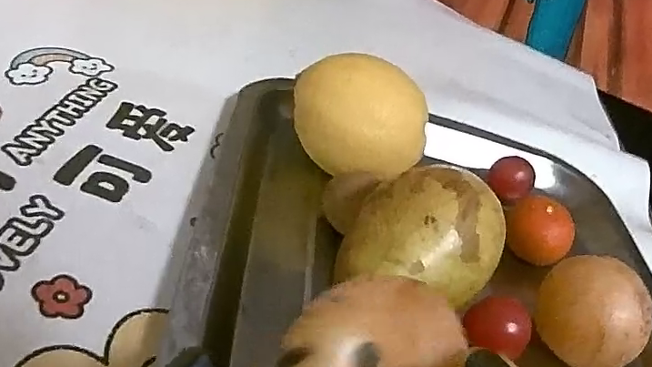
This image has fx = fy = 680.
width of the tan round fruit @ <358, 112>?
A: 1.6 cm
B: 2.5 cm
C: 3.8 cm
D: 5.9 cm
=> D: 5.9 cm
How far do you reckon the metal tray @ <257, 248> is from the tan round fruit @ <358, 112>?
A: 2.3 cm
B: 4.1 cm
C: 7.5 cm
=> C: 7.5 cm
